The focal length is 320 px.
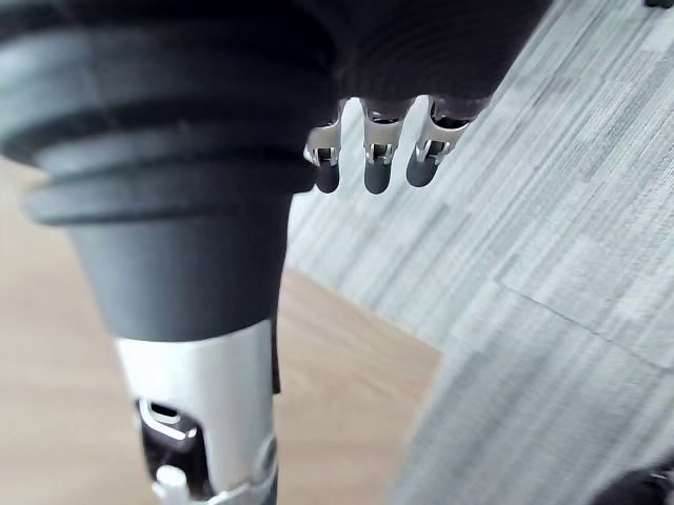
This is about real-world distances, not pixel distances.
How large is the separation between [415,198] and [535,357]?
0.493m

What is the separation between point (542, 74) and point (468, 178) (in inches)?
12.40

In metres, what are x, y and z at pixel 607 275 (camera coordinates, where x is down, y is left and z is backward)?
(0.017, -0.482, -0.544)

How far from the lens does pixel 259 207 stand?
2.07 inches

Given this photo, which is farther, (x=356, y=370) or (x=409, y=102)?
(x=356, y=370)

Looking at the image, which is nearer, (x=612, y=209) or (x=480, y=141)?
(x=612, y=209)

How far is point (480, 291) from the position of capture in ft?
2.205

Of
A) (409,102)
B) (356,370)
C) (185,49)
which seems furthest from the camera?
(356,370)

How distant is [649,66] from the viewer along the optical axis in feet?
2.053

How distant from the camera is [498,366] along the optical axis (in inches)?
23.58

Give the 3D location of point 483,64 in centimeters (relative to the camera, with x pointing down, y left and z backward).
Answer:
(-4.4, -3.4, -6.9)

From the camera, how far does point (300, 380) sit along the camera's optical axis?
1.269 ft

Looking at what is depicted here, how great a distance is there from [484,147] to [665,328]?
1.747ft

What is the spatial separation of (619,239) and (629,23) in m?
0.545

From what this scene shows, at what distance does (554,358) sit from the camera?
1.798 ft

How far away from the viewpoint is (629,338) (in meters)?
0.492

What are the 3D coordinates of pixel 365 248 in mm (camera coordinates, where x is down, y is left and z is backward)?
(-49, -111, -938)

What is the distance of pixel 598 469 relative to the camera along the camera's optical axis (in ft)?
1.501

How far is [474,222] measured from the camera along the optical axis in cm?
74.4

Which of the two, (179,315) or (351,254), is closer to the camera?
(179,315)

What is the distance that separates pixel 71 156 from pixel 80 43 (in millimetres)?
15

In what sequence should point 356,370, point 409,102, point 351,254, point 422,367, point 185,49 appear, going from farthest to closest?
point 351,254 > point 422,367 > point 356,370 > point 409,102 > point 185,49

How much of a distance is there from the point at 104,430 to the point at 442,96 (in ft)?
1.099
